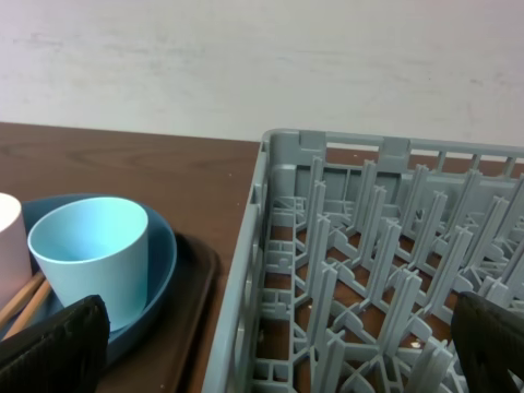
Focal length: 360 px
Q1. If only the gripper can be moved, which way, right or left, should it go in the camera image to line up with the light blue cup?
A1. left

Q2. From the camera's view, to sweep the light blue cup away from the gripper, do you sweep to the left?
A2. yes

